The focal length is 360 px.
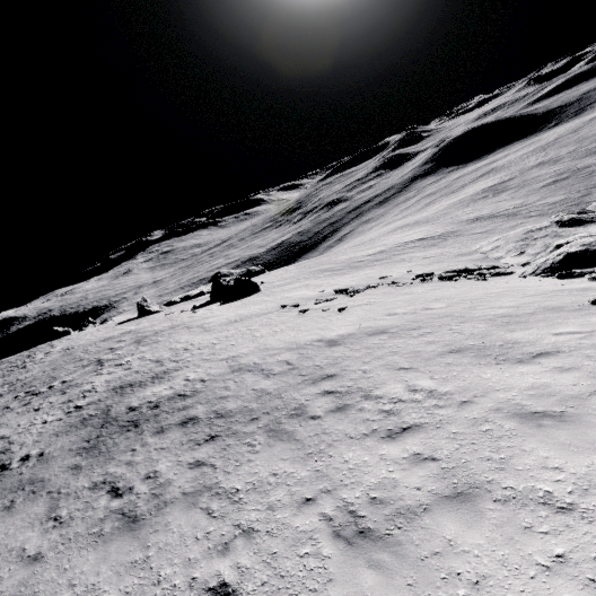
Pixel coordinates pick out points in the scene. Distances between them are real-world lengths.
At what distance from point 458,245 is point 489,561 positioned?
127ft

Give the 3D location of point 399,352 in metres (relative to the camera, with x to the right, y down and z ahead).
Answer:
(3.33, 1.81, 12.49)

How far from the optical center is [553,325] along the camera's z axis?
445 inches

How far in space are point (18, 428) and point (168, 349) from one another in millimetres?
8605

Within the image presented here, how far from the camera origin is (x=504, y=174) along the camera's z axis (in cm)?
7868

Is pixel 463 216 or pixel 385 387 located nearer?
pixel 385 387

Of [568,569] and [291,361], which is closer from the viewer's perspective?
[568,569]

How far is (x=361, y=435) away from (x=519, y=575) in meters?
4.07

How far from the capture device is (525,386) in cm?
848

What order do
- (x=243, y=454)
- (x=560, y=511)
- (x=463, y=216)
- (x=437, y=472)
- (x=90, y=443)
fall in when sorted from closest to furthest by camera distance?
(x=560, y=511) → (x=437, y=472) → (x=243, y=454) → (x=90, y=443) → (x=463, y=216)

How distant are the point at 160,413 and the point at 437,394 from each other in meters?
10.1

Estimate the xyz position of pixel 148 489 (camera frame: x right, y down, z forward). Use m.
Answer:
(-3.97, 5.01, 9.54)

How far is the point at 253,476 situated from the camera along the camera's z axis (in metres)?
8.53

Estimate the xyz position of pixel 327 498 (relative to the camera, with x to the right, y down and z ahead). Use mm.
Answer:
(534, 3792, 7151)

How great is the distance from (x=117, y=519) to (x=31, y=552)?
2.35 m

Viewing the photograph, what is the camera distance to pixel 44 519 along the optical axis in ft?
32.6

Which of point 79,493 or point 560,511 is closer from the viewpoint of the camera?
point 560,511

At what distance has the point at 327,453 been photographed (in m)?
8.48

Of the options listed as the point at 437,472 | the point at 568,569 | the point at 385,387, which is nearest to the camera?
the point at 568,569

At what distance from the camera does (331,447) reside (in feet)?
28.3

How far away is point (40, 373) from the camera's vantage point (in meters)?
30.4

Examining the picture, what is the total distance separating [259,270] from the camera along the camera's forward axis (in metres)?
72.2

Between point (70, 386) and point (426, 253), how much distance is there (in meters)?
34.9
